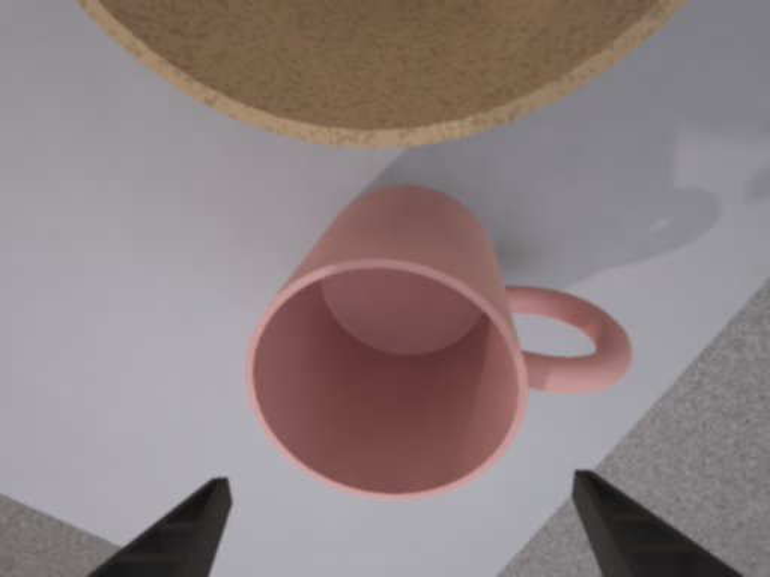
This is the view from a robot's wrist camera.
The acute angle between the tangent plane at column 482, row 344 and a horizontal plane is 90°.
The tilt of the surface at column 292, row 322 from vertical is 0°.
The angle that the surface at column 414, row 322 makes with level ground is 0°.
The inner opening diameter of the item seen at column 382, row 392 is 0.068 metres.
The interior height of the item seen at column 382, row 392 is 0.077 metres.
